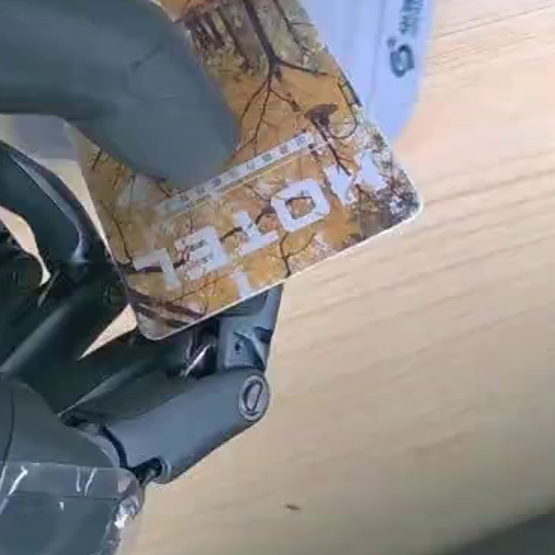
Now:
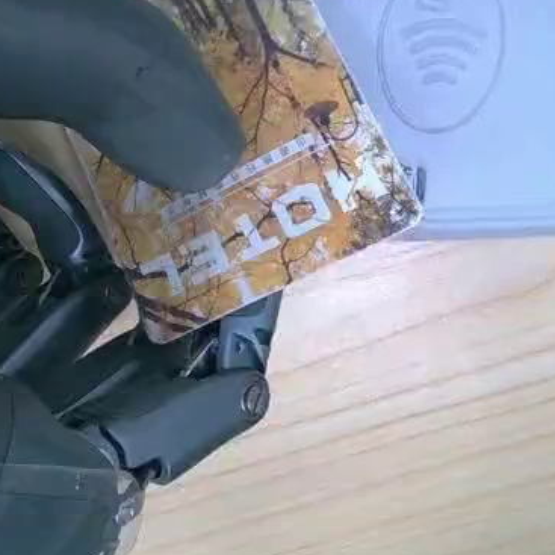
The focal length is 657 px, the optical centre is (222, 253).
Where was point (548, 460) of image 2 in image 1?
[315, 329]
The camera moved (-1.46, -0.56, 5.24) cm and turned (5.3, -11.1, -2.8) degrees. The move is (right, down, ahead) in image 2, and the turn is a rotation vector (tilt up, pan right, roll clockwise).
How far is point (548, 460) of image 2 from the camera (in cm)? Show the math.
In image 1: (315, 329)
Lens distortion: small
Corrected for the turn = (315, 329) rotated by (-5.3, 11.1, 2.8) degrees = (447, 405)
Disparity in x = 447 − 548 = -101 px
Pixels from centre = 447 − 222 = 225 px
Depth = (focal length × move right − pixels from centre × move ahead) / disparity = (657 × (-1.46) − 225 × 5.24) / (-101) = (-959.22 − 1179) / (-101) = -2138.22 / (-101) = 21.2 cm
